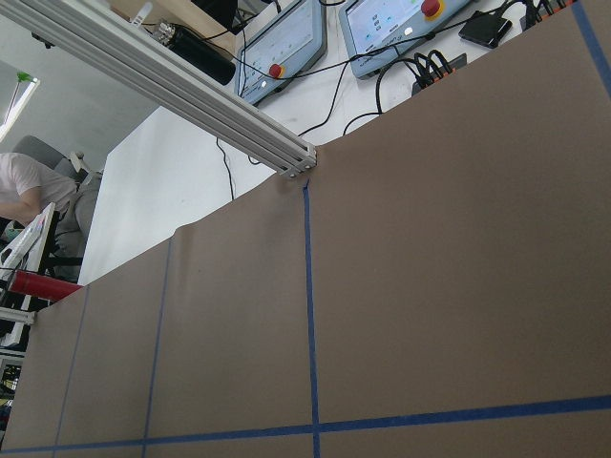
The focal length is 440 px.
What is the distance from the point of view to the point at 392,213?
0.553 meters

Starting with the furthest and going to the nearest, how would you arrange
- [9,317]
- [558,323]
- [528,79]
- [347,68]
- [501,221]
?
1. [9,317]
2. [347,68]
3. [528,79]
4. [501,221]
5. [558,323]

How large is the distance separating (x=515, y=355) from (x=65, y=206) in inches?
101.59

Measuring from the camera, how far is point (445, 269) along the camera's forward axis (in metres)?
0.478

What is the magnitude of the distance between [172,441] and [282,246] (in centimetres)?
36.4

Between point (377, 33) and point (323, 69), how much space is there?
0.149m

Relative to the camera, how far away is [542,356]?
0.386 metres

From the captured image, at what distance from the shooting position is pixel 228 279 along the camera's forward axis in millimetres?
752

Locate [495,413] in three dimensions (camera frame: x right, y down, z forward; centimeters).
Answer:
(17.0, 16.8, 39.7)

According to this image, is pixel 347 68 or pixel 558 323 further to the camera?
pixel 347 68

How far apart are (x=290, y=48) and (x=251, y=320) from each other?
2.121 feet

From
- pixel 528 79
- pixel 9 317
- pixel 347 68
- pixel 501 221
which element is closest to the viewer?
pixel 501 221

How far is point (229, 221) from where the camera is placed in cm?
80.7

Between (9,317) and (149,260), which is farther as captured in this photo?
(9,317)

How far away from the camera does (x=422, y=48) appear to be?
0.749 m

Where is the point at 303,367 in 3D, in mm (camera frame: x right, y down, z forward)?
(-5, 182, 572)

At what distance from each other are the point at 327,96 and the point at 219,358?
0.545 meters

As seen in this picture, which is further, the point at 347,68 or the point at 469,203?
the point at 347,68

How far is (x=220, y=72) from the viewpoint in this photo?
1.217m

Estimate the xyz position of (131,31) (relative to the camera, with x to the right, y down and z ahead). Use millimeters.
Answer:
(-191, -214, 479)

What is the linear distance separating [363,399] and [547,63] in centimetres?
41.9

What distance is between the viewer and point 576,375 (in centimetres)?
36.4

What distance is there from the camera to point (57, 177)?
246.2 centimetres
